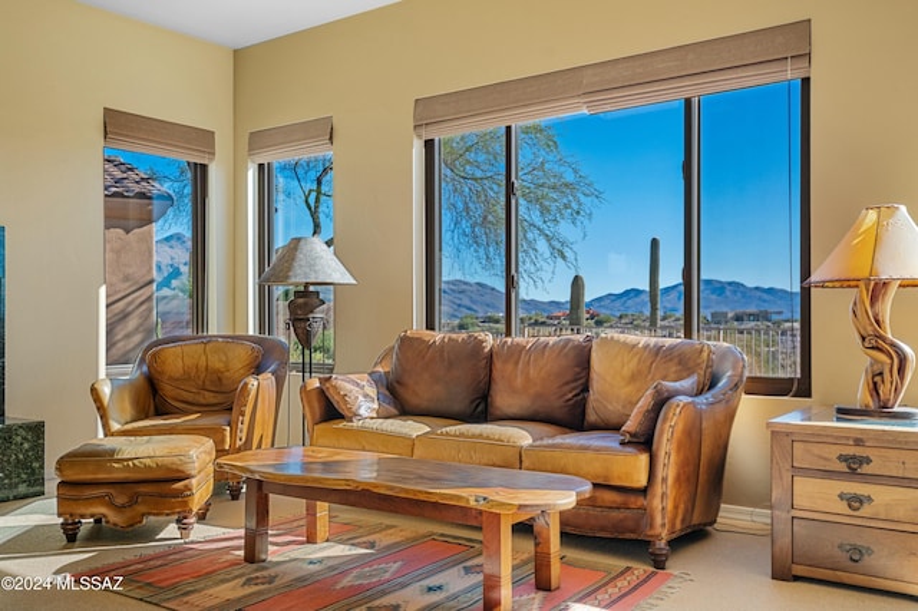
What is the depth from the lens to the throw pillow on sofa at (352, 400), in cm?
435.5
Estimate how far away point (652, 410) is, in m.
3.447
